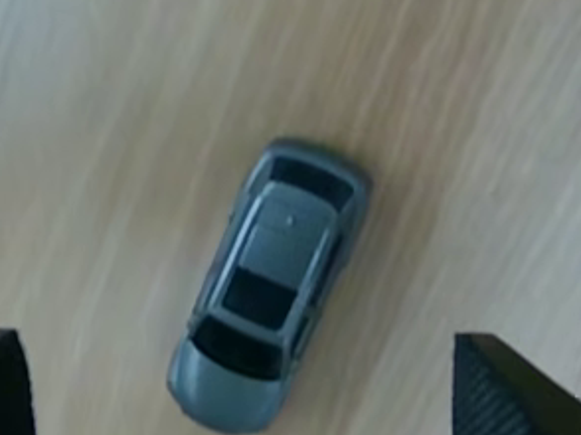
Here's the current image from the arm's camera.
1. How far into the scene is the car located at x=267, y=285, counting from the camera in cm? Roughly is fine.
approximately 16 centimeters
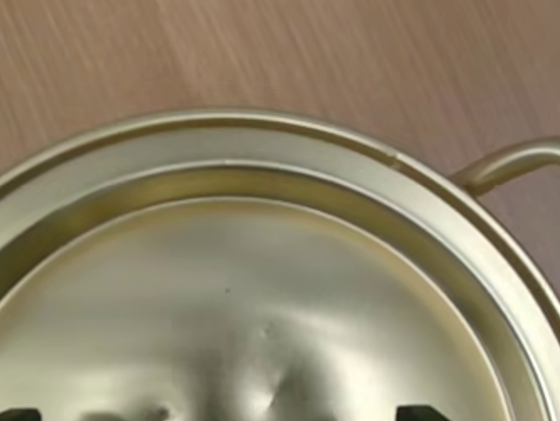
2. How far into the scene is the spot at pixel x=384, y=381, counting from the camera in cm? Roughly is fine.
approximately 15 centimeters
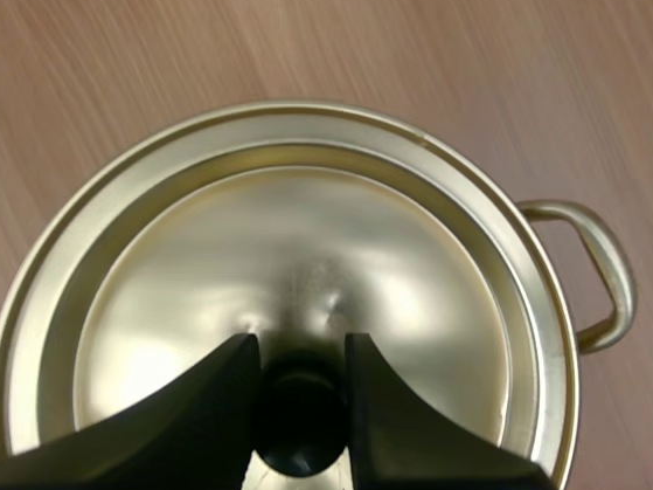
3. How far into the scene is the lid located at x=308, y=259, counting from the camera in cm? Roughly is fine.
approximately 15 centimeters
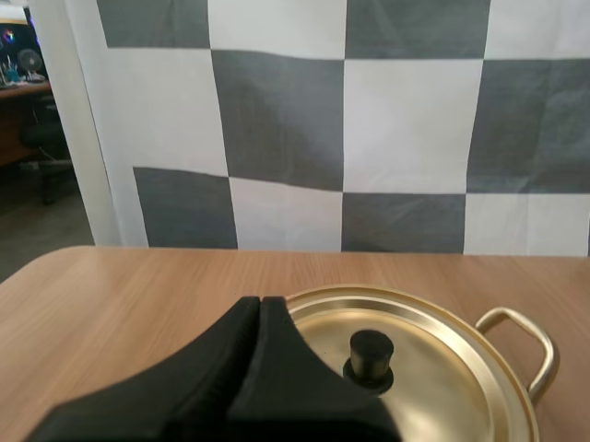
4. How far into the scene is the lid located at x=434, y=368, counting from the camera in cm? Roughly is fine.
approximately 22 centimeters
